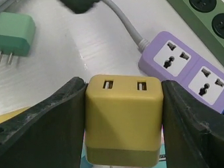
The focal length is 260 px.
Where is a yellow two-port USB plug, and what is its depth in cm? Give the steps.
Location: (122, 111)
Edges: (121, 165), (125, 75)
Size in the image = √((125 − 121)² + (165 − 75)²) = 90 px
Physical size ≈ 4.5 cm
Depth = focal length × physical size / size in the image = 260 × 4.5 / 90 = 13.0 cm
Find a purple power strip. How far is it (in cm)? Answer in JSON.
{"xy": [203, 78], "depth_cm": 29.1}
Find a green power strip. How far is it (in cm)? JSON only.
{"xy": [213, 9], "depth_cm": 32.9}
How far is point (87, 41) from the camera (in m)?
0.329
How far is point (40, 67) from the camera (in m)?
0.311
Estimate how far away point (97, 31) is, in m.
0.335
